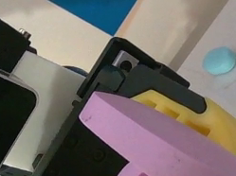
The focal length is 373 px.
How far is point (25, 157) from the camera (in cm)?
17.2
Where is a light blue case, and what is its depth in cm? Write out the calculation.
Position in the image: (222, 60)
Endpoints: (220, 47), (220, 74)
Apparent span = 74 - 47 = 27 px
True span: about 4.3 cm
Depth = focal length * true span / apparent span = 373 * 4.3 / 27 = 59.4 cm
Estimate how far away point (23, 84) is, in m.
0.138
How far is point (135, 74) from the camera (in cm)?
14.6
